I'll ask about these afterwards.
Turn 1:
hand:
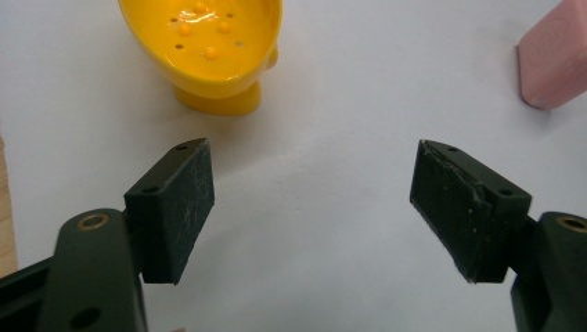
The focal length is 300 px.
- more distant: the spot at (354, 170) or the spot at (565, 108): the spot at (565, 108)
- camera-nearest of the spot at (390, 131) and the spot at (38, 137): the spot at (38, 137)
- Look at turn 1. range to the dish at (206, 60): 15.4 centimetres
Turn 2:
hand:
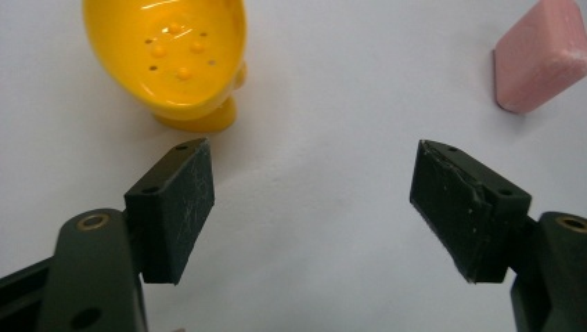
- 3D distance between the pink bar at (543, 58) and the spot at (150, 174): 25.0 centimetres
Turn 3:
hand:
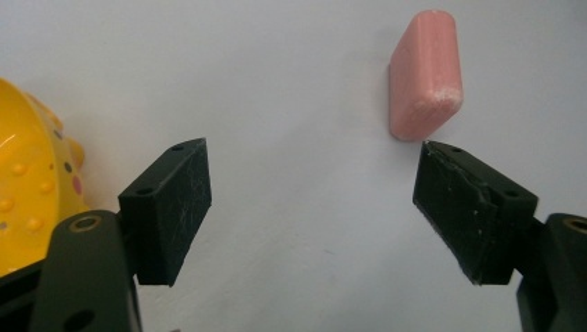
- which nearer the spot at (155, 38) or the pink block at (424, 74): the pink block at (424, 74)
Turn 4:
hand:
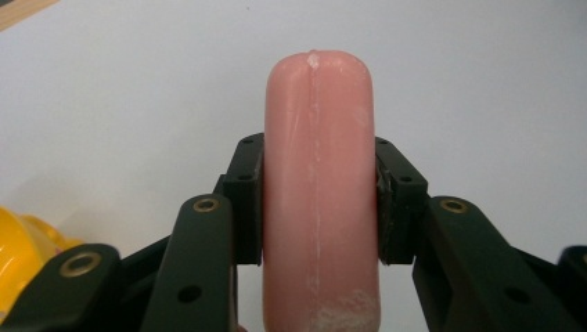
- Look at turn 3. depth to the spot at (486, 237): 7.4 centimetres
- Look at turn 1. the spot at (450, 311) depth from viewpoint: 14.7 centimetres
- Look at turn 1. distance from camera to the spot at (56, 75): 16.3 centimetres
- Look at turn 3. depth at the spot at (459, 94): 17.8 centimetres
